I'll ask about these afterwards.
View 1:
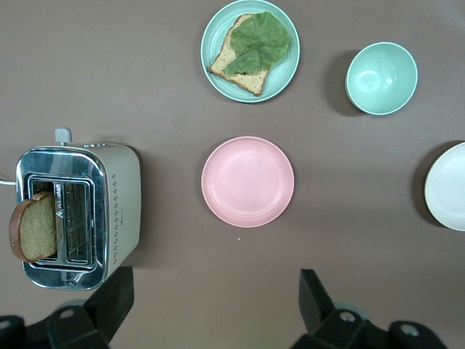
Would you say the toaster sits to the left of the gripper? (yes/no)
yes

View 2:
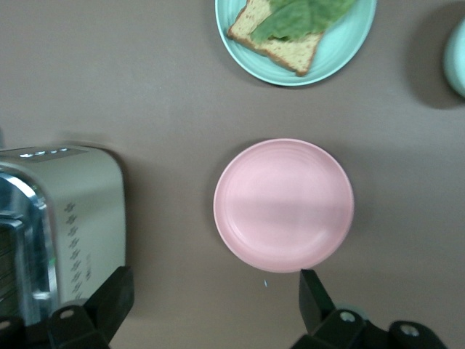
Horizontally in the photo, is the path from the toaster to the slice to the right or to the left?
right

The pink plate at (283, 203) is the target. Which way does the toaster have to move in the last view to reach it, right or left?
right

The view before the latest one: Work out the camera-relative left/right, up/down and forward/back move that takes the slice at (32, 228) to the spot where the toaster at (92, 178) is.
right by 8.9 cm; up by 7.9 cm; forward by 1.3 cm

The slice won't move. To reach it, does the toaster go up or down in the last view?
up

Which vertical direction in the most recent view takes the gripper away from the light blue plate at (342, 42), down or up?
down

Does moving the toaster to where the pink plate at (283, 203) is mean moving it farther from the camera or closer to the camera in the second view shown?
farther

